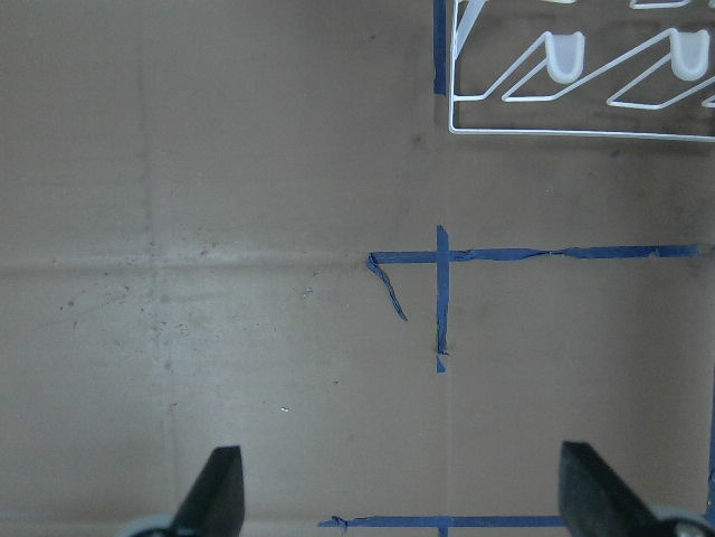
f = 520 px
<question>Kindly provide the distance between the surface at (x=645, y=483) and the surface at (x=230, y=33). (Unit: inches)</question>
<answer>20.8</answer>
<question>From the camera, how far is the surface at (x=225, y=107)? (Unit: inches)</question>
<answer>17.3</answer>
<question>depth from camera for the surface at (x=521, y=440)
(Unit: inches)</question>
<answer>18.1</answer>
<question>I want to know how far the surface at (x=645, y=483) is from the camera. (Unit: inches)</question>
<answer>18.1</answer>
